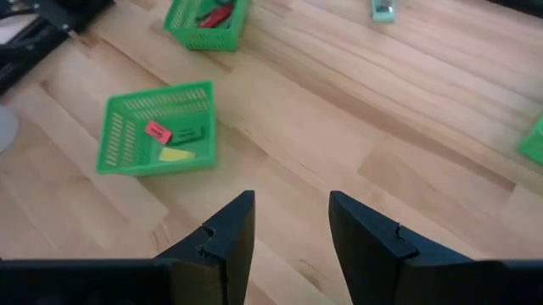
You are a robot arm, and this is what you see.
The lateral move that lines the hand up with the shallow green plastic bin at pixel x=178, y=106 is 14.0 cm to the left.
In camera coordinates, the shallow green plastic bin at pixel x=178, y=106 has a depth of 39.6 cm.
